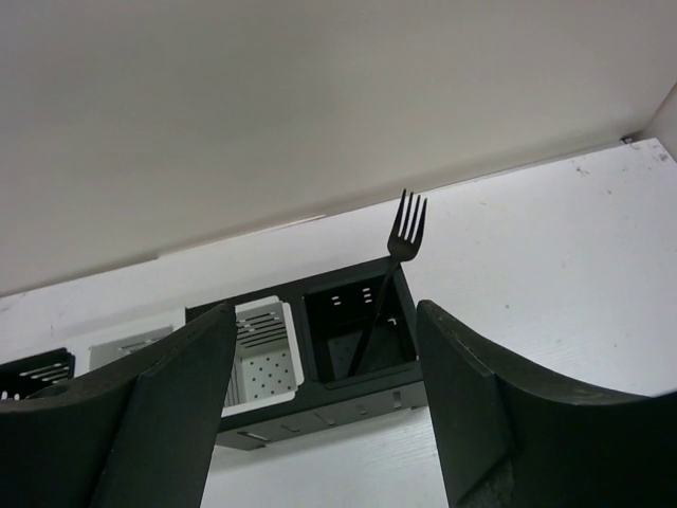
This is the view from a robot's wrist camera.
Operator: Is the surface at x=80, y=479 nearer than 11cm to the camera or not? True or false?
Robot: True
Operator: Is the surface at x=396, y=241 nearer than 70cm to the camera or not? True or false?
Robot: True
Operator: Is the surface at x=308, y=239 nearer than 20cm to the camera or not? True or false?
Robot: False
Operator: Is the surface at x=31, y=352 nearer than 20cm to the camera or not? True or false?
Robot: False
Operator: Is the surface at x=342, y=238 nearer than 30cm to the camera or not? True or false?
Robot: False
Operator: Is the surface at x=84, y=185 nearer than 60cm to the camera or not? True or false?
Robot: True
